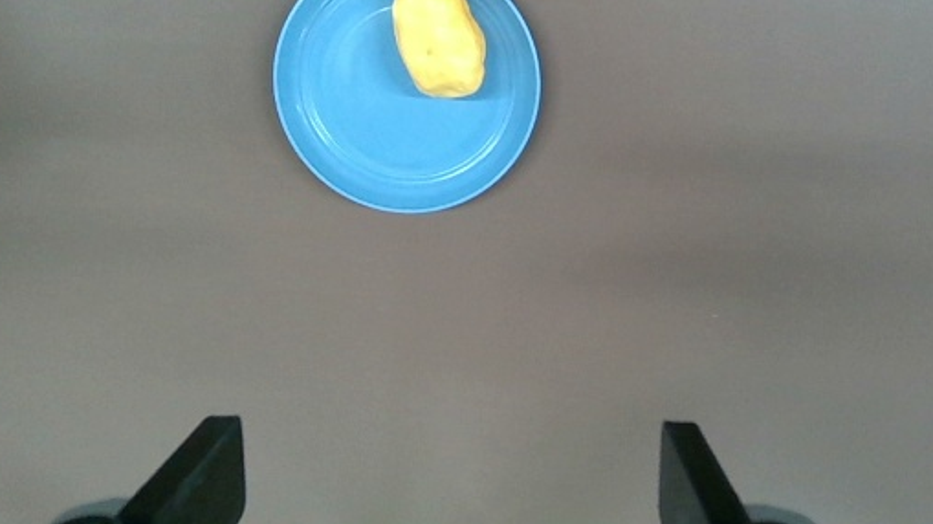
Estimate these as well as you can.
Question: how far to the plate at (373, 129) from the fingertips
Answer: About 41.2 centimetres

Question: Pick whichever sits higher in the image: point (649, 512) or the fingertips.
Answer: The fingertips

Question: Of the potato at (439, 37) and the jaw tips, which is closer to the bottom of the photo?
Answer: The jaw tips

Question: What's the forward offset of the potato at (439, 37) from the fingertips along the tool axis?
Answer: About 34.6 centimetres

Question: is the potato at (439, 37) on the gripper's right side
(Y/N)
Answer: N

